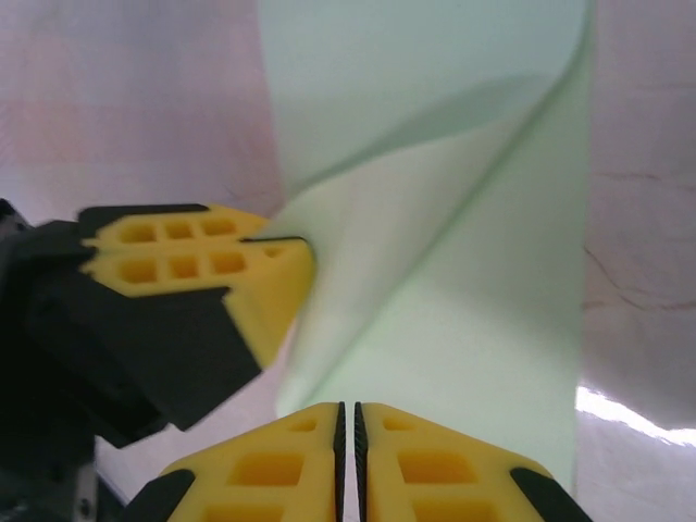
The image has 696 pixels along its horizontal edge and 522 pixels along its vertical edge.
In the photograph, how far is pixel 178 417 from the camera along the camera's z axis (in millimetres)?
129

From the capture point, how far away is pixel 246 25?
14.7 centimetres

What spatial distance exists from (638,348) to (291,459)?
0.078m

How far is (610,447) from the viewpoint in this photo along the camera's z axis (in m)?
0.100

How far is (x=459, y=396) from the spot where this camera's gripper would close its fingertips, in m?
0.046

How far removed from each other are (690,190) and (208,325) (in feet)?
0.365

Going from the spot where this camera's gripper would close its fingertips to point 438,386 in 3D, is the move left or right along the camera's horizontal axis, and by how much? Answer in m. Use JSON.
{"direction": "right", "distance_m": 0.027}

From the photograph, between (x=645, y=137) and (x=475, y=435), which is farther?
(x=475, y=435)

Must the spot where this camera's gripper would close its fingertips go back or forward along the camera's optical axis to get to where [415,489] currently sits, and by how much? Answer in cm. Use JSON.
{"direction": "back", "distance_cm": 3.5}

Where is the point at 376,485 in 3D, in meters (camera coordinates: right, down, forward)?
(0.005, 0.031, 0.059)

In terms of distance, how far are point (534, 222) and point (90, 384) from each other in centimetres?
12.5

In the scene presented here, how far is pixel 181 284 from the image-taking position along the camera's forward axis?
4.44 inches

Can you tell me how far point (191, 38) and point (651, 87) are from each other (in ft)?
0.516

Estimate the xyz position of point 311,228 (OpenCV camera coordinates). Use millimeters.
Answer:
(-10, -11, 143)

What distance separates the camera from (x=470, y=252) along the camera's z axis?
0.369 feet

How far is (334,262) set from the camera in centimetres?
14.1

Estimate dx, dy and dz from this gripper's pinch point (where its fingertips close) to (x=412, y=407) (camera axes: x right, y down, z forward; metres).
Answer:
(0.021, 0.011, 0.044)

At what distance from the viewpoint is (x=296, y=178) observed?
148mm

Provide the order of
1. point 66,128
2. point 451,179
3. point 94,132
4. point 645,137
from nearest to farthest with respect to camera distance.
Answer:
point 645,137, point 451,179, point 94,132, point 66,128

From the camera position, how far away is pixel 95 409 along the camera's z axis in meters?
0.124

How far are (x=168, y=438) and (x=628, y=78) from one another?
0.957 feet

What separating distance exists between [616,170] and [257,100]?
0.115m

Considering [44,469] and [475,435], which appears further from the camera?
[475,435]

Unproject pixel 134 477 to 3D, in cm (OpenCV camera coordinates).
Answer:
(-16.3, 16.9, 33.1)

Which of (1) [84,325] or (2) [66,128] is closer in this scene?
(1) [84,325]

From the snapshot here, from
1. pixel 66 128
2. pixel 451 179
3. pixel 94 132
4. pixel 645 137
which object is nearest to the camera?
pixel 645 137

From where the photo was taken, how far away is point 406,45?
11.1 cm
